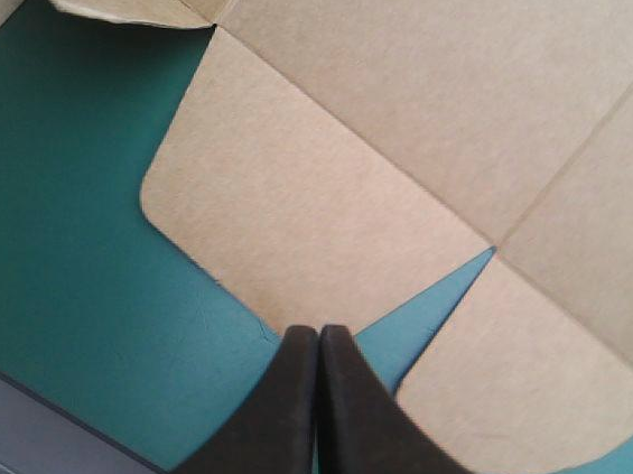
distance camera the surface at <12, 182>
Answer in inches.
Approx. 10.8 inches.

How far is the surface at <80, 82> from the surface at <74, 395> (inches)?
Approx. 6.1 inches.

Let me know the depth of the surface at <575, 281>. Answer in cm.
Approx. 26.3 centimetres.

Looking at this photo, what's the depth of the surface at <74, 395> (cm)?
Approx. 25.6 centimetres.

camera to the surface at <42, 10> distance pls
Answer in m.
Approx. 0.291 metres.

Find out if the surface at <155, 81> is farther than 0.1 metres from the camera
Yes.

